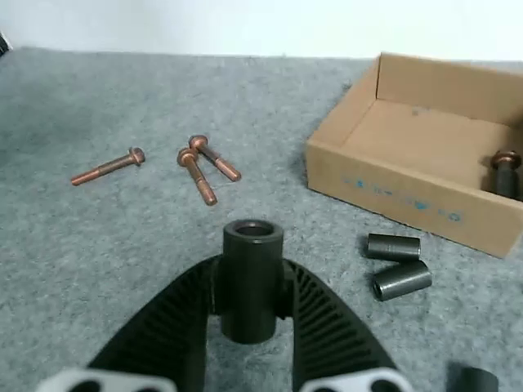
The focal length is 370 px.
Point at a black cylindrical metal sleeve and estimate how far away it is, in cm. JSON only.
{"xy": [398, 281], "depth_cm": 23.3}
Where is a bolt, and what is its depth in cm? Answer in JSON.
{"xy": [135, 157], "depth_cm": 37.0}
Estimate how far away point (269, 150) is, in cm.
36.5
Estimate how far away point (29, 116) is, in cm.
48.7
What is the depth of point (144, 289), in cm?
27.6
